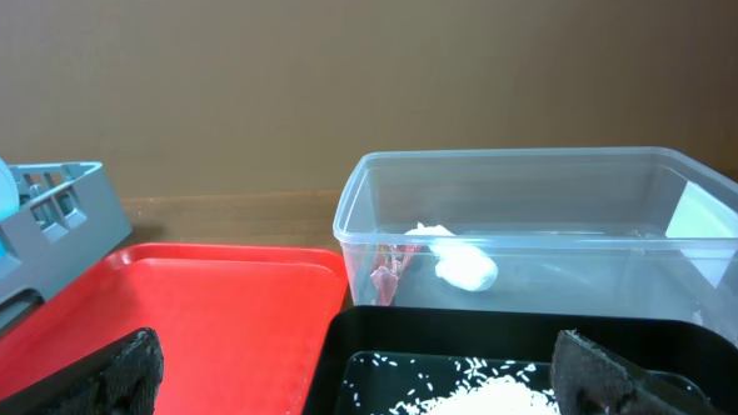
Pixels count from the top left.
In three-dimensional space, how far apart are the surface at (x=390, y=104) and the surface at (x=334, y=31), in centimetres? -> 12.3 cm
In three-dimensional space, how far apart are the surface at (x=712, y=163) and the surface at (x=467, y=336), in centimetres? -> 52.0 cm
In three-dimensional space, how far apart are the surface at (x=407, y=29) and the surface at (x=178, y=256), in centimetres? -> 40.6 cm
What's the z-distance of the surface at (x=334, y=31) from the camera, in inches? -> 21.0 in
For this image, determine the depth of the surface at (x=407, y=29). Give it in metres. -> 0.527 m
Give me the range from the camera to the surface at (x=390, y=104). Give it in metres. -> 0.575 m
